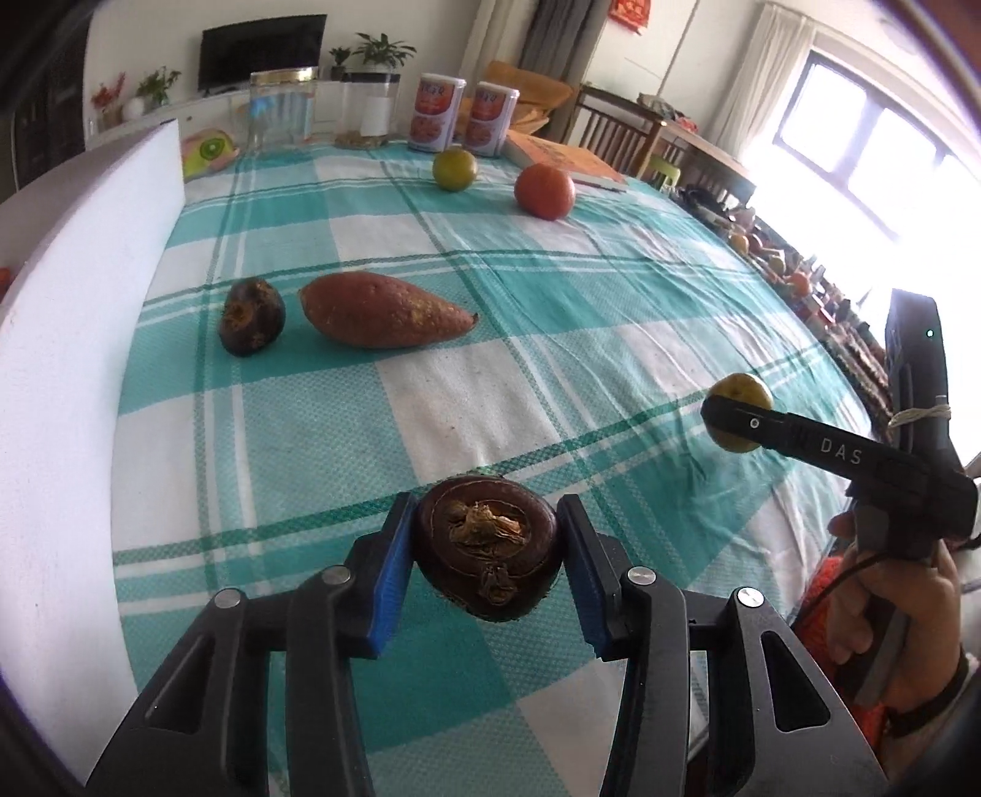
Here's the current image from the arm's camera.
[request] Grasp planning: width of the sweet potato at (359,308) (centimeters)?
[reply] 3.7
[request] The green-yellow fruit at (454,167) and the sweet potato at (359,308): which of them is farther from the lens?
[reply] green-yellow fruit
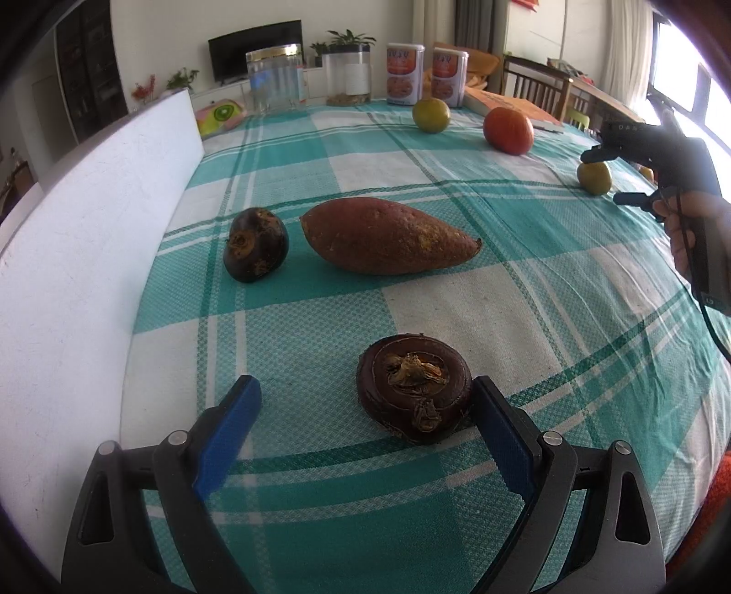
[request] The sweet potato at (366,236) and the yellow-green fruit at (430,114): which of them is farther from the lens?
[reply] yellow-green fruit
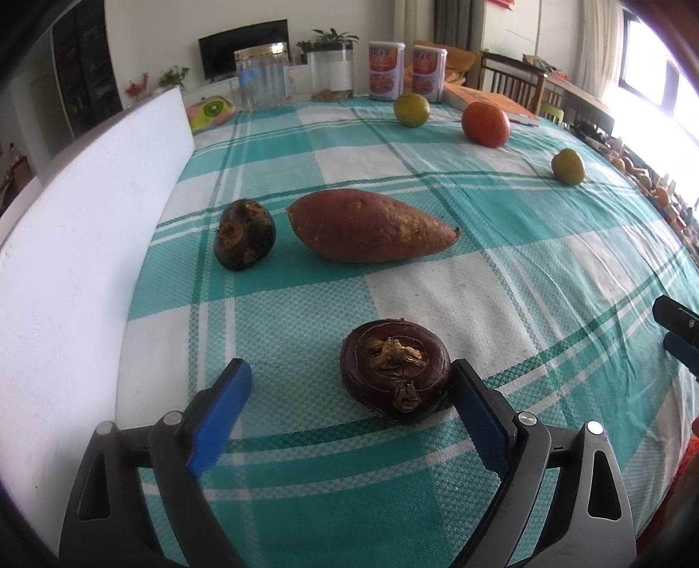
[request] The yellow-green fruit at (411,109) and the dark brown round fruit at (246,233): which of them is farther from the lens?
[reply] yellow-green fruit
